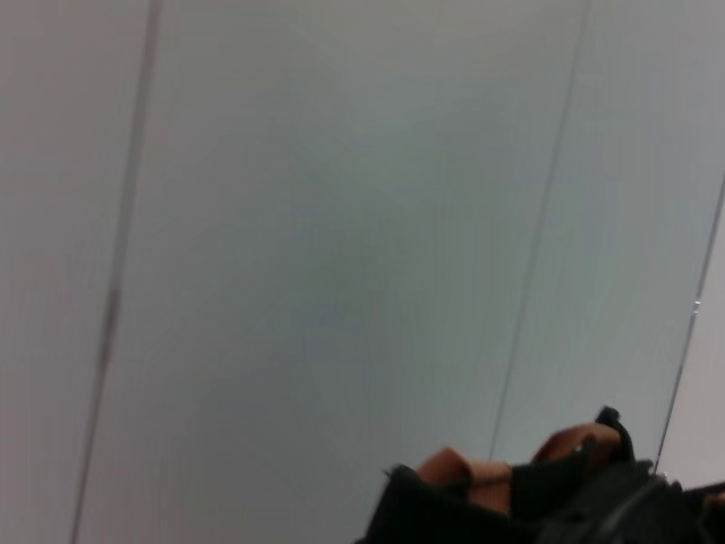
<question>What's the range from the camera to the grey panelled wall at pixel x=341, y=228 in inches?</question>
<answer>~18.2 inches</answer>
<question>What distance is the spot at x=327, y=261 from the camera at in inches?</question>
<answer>~18.1 inches</answer>
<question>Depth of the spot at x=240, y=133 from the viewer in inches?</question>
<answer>~15.8 inches</answer>
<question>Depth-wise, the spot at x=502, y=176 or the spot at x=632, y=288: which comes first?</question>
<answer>the spot at x=502, y=176</answer>
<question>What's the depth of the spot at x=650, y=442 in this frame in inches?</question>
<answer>~33.3 inches</answer>
